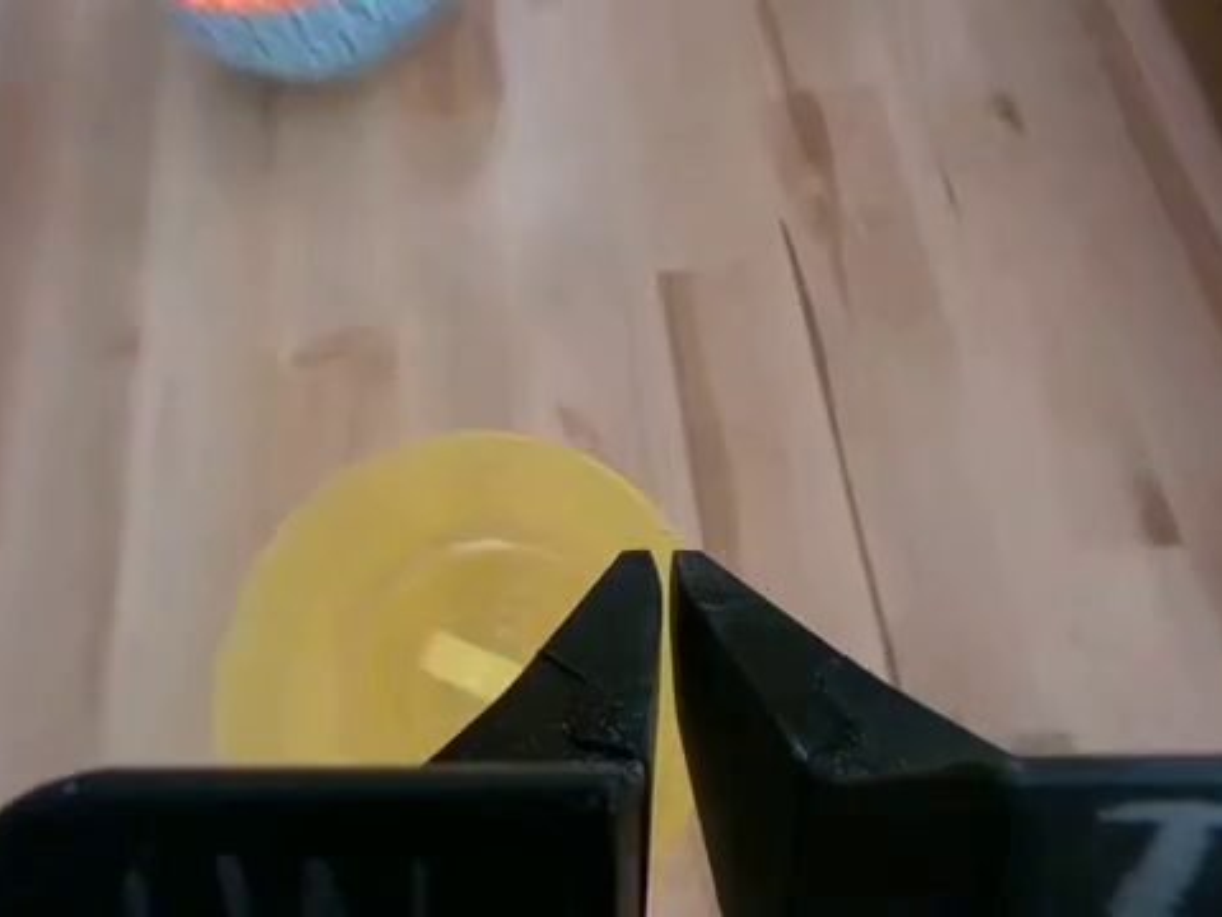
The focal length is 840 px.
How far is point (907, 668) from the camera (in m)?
0.22
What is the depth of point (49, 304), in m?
0.29
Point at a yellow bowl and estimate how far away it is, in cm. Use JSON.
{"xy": [426, 571], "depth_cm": 24.0}
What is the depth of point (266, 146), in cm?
30.5
